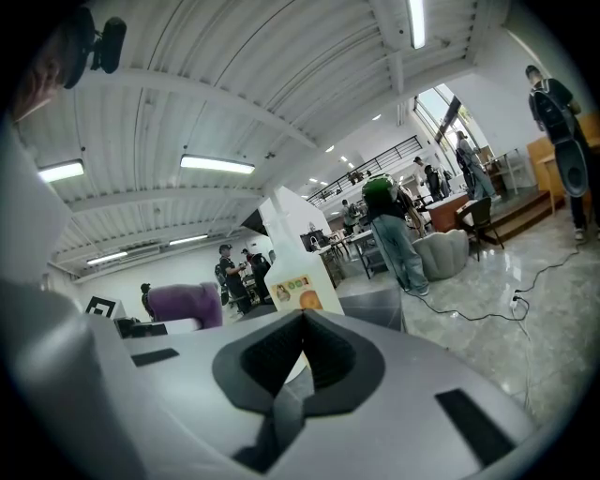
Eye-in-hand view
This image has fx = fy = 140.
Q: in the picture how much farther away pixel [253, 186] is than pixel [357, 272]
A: Around 2.0 feet.
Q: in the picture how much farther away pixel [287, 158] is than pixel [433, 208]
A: Around 4.5 feet.
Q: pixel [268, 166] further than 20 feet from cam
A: No.
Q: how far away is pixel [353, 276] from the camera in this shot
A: Around 9.3 feet.
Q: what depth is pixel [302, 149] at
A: Around 9.1 feet.
